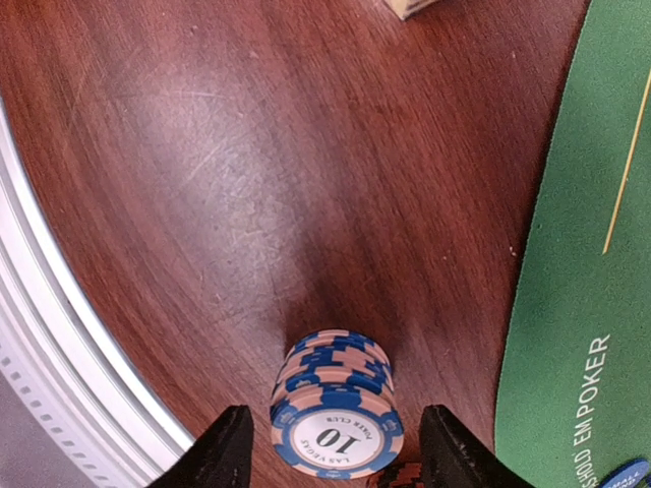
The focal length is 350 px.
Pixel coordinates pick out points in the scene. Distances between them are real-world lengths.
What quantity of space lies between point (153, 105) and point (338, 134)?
0.064m

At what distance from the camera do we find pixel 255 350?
0.122m

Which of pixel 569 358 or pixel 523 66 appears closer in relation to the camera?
pixel 523 66

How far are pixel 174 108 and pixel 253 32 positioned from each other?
0.117 feet

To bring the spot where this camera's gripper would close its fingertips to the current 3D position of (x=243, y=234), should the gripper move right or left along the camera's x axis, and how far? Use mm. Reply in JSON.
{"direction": "left", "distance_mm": 30}

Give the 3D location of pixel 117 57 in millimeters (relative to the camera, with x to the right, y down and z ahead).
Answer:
(-76, -66, 95)

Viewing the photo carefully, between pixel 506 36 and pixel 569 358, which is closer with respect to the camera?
pixel 506 36

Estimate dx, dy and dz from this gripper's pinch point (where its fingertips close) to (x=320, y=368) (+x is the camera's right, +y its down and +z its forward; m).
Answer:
(-0.004, -0.018, 0.003)

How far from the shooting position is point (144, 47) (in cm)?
9.4

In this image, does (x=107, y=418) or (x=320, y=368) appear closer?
(x=320, y=368)

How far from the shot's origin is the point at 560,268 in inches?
4.05

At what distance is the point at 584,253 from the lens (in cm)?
10.1

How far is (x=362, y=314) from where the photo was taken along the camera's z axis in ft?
0.375

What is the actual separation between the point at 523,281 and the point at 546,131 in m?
0.051

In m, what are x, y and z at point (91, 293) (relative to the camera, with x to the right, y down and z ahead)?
(-0.102, 0.022, 0.122)

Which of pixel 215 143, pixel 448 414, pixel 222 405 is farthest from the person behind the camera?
pixel 222 405

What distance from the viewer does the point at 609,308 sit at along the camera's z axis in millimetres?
105

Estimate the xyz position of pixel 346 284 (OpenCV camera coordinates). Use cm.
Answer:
(0.5, 1.4, 11.2)

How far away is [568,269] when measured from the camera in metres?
0.103

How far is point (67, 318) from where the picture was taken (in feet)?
0.415

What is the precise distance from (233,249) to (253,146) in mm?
34

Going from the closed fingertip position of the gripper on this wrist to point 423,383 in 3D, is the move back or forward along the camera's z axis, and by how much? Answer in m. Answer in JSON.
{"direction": "forward", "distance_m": 0.029}

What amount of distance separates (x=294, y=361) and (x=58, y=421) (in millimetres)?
180

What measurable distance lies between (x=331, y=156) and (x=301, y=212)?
0.020m

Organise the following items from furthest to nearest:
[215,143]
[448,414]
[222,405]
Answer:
[222,405], [215,143], [448,414]

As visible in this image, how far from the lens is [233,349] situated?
4.81 inches

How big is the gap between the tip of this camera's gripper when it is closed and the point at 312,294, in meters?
0.044
